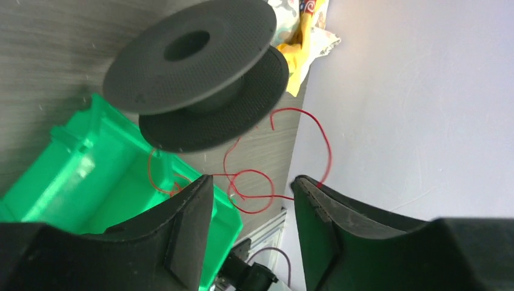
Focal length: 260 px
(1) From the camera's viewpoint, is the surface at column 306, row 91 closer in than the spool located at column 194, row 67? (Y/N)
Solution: N.
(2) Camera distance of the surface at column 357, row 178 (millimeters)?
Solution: Maybe 757 mm.
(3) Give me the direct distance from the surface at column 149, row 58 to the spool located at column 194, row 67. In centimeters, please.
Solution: That's roughly 7.5 cm.
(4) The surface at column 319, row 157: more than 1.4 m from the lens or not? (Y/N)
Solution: N.
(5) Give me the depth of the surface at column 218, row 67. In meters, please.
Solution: About 0.232 m from the camera.
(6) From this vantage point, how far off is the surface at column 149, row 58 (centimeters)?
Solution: 28.3 cm.
